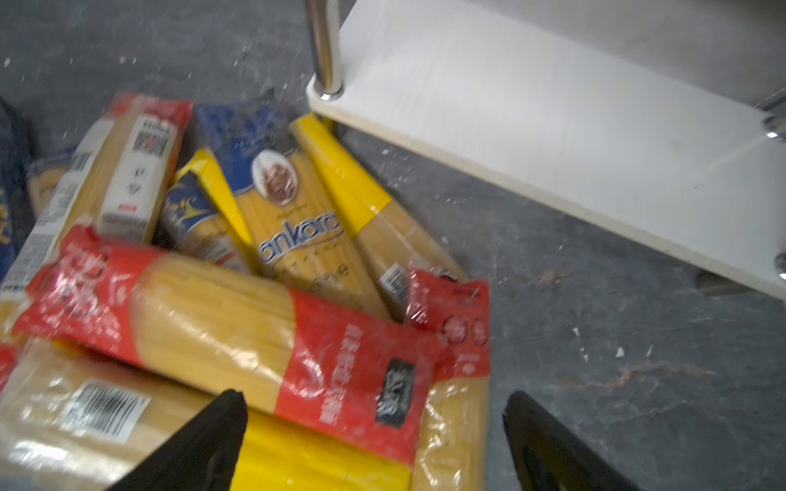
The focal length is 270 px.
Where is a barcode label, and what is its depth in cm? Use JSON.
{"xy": [105, 408], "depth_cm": 16.7}
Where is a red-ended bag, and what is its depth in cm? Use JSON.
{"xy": [334, 369], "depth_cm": 18.6}
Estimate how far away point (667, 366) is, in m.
0.283
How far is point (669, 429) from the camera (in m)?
0.266
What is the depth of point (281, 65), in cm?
35.9
